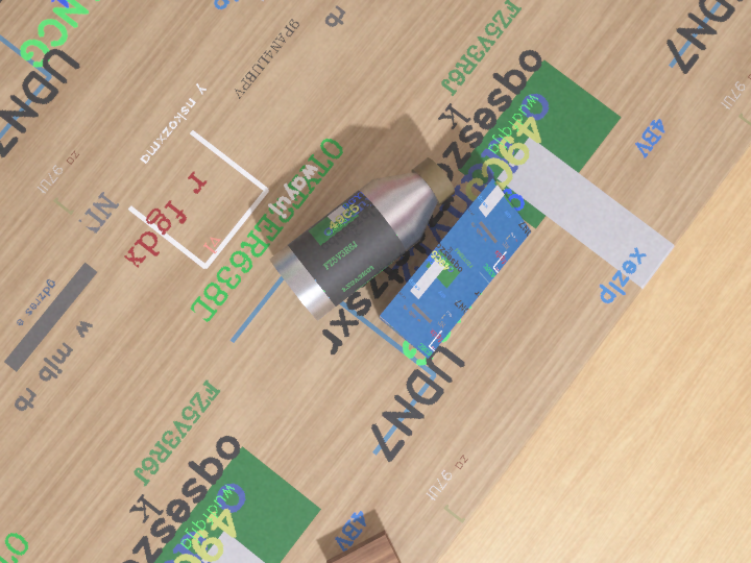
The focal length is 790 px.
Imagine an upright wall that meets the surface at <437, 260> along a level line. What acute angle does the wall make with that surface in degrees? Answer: 44°
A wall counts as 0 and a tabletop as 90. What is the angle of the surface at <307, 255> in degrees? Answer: 70°
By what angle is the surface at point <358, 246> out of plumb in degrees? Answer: 75°
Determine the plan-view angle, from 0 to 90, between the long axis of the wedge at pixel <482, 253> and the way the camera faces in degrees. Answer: 38°
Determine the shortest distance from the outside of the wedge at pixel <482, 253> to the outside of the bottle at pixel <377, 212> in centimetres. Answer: 1.1 centimeters
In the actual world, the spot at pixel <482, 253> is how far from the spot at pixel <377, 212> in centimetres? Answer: 8.2 centimeters
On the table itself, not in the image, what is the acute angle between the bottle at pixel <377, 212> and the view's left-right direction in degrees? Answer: 38°
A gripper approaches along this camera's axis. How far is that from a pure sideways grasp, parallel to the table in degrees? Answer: 85°
